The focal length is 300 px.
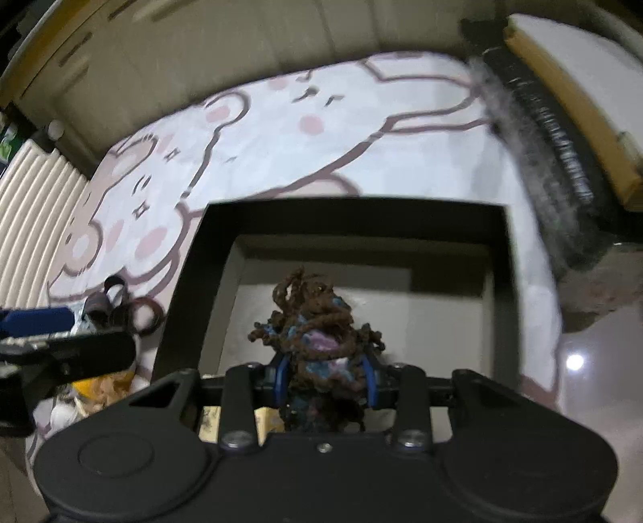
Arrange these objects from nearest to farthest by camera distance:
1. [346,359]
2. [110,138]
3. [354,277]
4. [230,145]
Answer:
[346,359]
[354,277]
[230,145]
[110,138]

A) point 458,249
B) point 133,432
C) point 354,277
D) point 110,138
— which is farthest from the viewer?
point 110,138

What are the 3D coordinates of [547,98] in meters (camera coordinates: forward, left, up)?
(0.166, -0.186, 0.152)

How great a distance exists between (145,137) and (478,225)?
1.828 ft

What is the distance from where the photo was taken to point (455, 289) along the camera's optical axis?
0.199 metres

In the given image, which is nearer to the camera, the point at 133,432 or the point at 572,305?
the point at 133,432

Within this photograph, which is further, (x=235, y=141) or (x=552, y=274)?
(x=235, y=141)

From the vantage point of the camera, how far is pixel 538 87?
0.567 ft

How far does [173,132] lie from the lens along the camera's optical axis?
40.6 centimetres

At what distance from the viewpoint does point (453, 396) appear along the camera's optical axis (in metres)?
0.083

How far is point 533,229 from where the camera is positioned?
20.7cm

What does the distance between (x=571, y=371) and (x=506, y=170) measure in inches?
7.43

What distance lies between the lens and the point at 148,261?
0.287 meters

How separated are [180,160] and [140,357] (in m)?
0.269

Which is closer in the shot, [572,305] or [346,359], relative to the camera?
[346,359]

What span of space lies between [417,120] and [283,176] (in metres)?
0.157

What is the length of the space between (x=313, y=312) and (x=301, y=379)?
3.5 cm

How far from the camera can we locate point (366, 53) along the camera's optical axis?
1.184 feet

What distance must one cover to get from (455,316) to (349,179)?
0.154 meters

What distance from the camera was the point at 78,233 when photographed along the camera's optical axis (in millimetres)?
386

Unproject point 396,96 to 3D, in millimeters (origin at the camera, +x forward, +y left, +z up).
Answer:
(306, -83, 221)

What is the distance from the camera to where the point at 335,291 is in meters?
0.220

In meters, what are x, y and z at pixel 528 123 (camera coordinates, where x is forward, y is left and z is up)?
(0.184, -0.168, 0.130)
